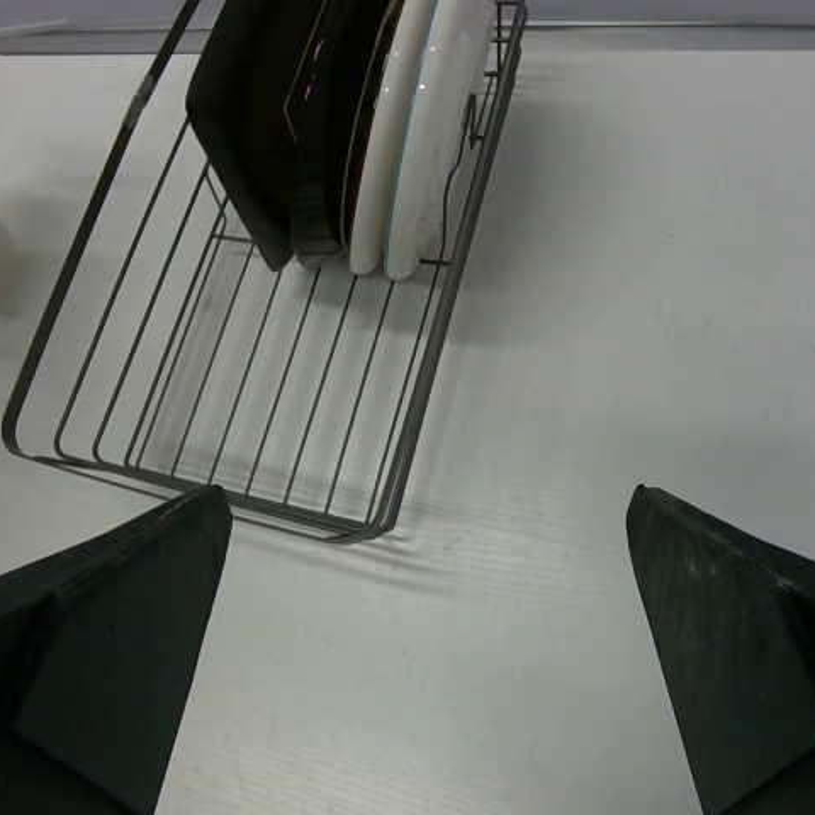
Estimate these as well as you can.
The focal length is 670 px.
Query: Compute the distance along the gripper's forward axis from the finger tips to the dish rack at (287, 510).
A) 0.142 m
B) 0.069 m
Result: A
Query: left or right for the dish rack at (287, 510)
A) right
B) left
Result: B
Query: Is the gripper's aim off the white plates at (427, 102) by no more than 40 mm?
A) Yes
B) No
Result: A
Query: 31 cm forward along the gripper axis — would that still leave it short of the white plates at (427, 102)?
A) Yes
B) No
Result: B
